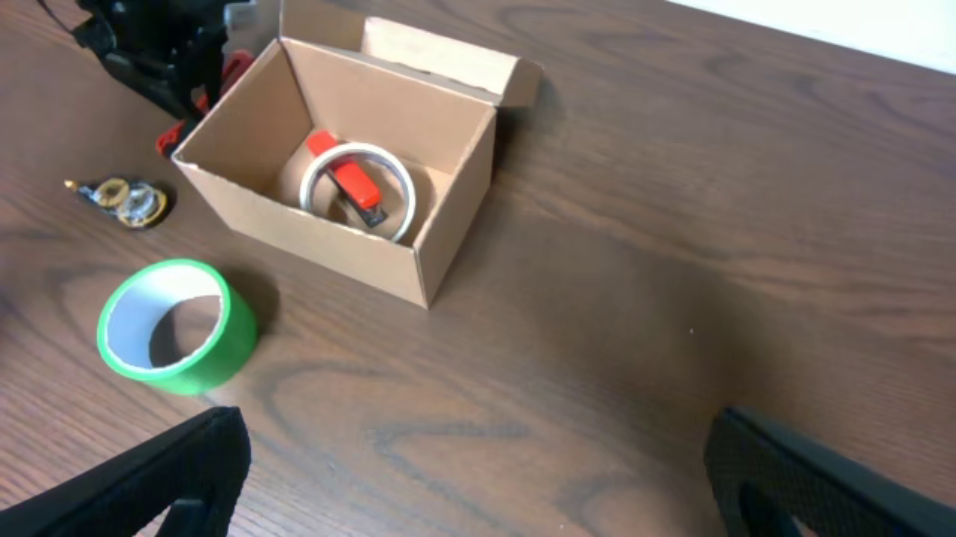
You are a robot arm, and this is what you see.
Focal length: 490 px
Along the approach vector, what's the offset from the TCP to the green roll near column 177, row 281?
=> around 25.6cm
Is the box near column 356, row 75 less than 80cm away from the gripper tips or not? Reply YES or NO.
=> YES
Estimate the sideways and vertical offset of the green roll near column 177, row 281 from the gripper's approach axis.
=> left 22.8cm; down 9.2cm
